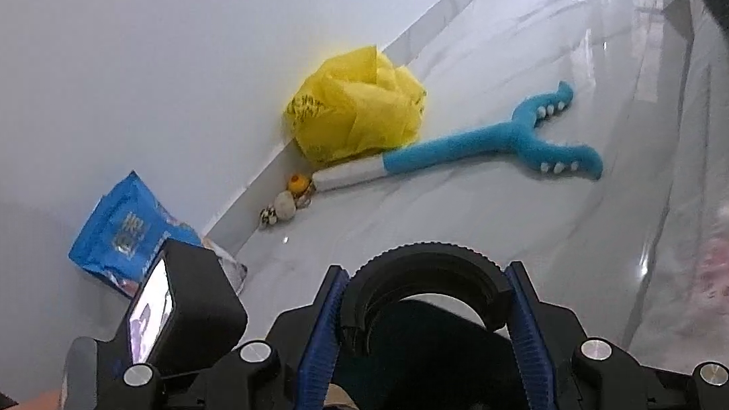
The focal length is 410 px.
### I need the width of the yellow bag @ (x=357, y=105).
approximately 34.4 cm

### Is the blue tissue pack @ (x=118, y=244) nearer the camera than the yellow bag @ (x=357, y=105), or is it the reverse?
the blue tissue pack

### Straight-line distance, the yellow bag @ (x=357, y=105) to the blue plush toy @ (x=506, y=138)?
approximately 32.7 cm

